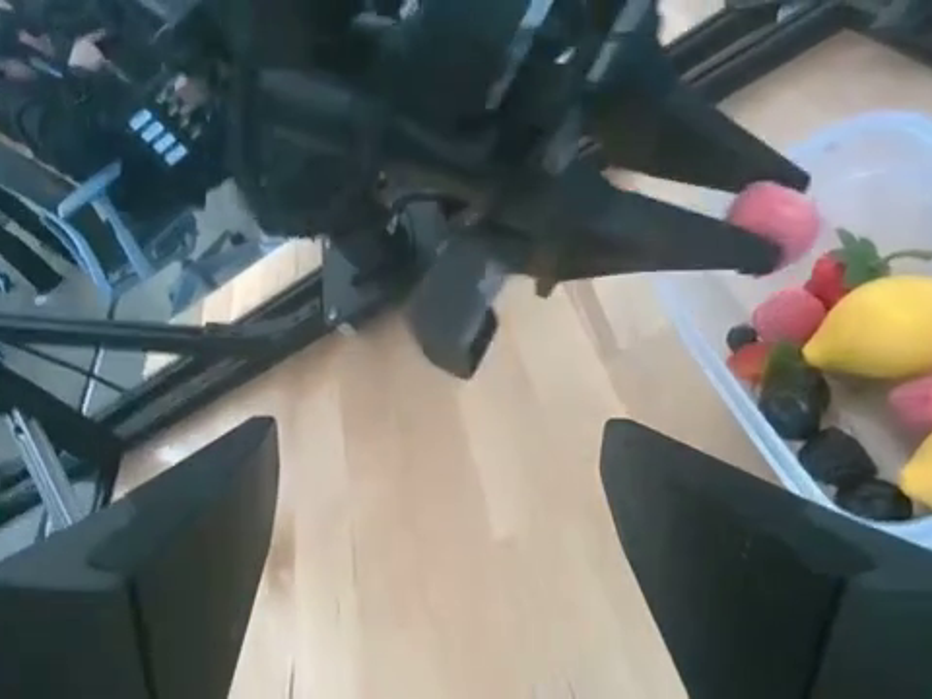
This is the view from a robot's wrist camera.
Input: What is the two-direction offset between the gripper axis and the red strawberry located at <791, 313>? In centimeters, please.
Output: right 17.9 centimeters, down 3.2 centimeters
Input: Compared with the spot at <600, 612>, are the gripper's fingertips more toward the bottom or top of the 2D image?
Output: top
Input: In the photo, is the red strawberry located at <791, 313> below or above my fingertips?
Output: above
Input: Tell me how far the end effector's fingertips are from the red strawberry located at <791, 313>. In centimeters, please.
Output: 26.3 centimeters
